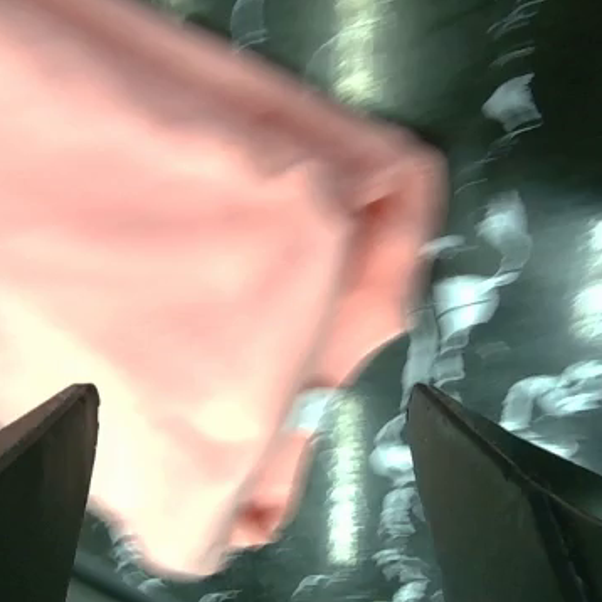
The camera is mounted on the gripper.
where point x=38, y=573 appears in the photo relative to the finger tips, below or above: Below.
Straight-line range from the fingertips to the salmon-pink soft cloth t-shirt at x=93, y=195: 96 millimetres.
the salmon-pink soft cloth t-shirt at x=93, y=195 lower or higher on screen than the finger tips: Higher.
